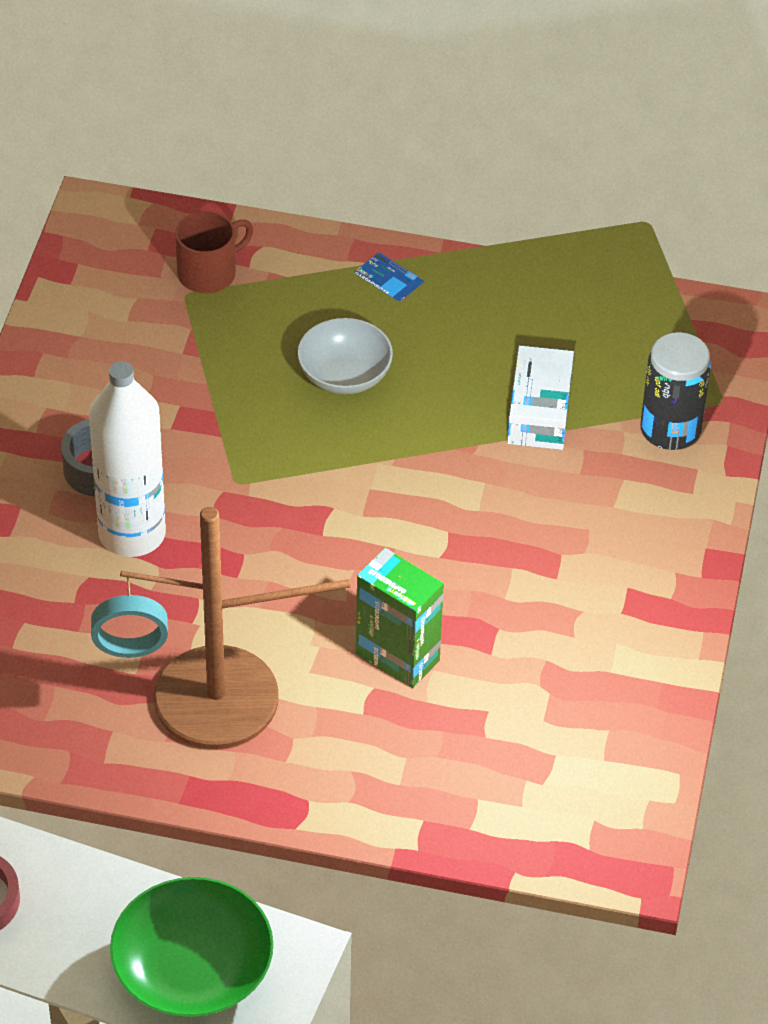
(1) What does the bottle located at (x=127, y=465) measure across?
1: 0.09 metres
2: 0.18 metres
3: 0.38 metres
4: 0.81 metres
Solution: 1
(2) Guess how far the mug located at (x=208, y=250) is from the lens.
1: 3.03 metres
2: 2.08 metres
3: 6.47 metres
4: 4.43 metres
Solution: 4
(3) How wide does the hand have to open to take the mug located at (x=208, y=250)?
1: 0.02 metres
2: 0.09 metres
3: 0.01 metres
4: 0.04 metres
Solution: 2
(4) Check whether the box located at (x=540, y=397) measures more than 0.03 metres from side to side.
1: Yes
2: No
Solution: 1
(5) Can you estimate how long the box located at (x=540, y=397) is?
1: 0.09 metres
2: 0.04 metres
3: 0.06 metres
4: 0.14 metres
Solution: 4
